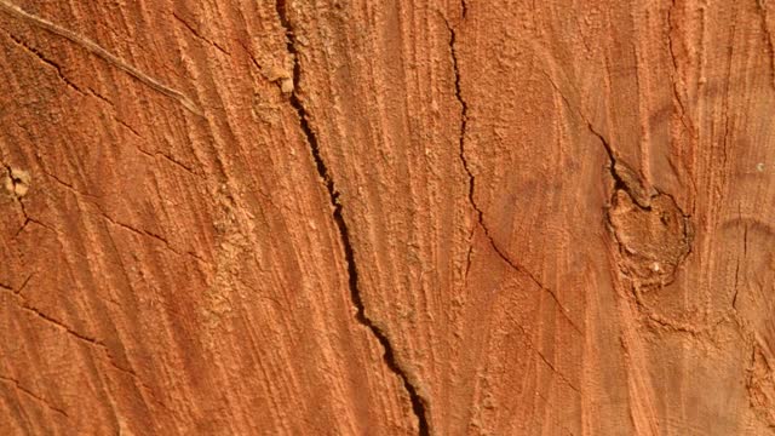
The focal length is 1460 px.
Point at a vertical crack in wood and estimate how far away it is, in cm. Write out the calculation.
Position in the image: (472, 190)
Opposite edges: (443, 18), (579, 333)
Size in pixels = sqrt((579 - 443)^2 + (333 - 18)^2) = 343 px
Physical size ≈ 8.3 cm
Depth = focal length * physical size / size in pixels = 1460 * 8.3 / 343 = 35.3 cm
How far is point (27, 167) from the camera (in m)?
0.346
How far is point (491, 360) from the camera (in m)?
0.360
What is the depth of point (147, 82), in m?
0.343
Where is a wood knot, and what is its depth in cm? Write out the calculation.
Position in the image: (649, 236)
Opposite edges: (623, 189), (670, 281)
Size in pixels = sqrt((670 - 623)^2 + (281 - 189)^2) = 103 px
Physical size ≈ 2.5 cm
Depth = focal length * physical size / size in pixels = 1460 * 2.5 / 103 = 35.4 cm
